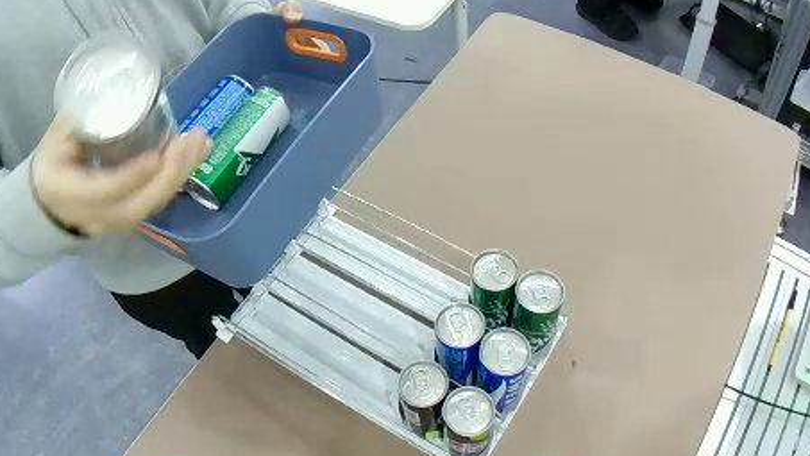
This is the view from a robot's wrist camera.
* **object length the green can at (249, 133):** 14 cm.
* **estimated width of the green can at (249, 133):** 5 cm.
